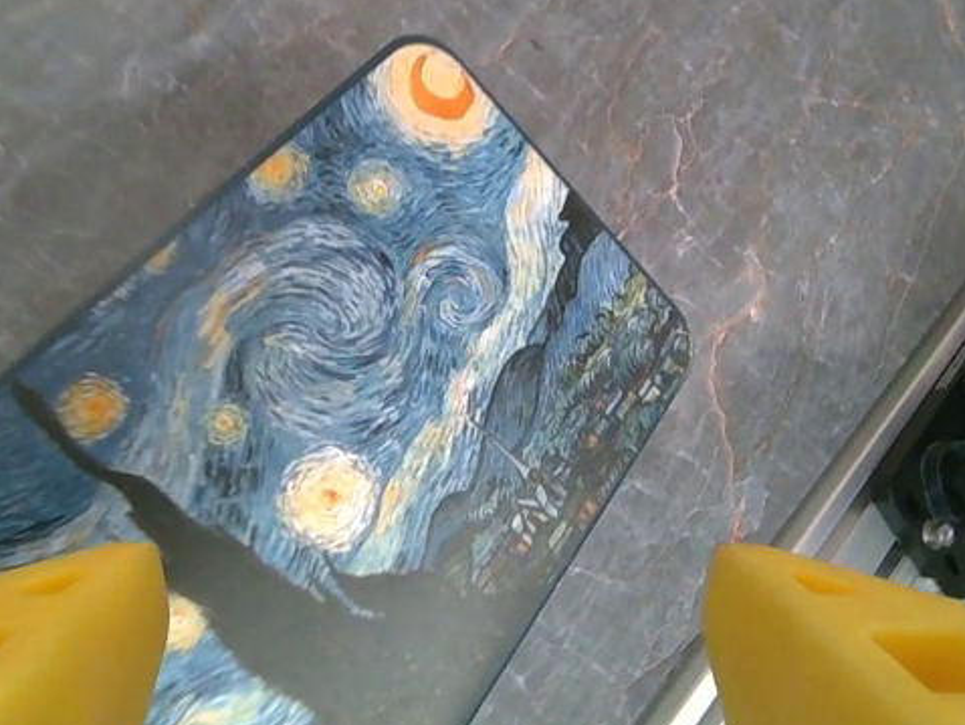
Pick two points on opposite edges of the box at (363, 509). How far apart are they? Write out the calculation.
Real size ≈ 12.6 cm
Endpoints: (143, 260), (504, 669)
Size in the image = √((504 - 143)² + (669 - 260)²) = 546 px
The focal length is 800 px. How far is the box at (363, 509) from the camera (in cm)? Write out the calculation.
Distance from the camera = focal length · real size / size in the image = 800 · 12.6 / 546 = 18.5 cm
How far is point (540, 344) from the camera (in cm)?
21.2
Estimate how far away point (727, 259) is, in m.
0.356
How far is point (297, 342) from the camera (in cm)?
18.4
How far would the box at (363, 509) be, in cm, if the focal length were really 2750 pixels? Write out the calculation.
Distance from the camera = focal length · real size / size in the image = 2750 · 12.6 / 546 = 63.5 cm
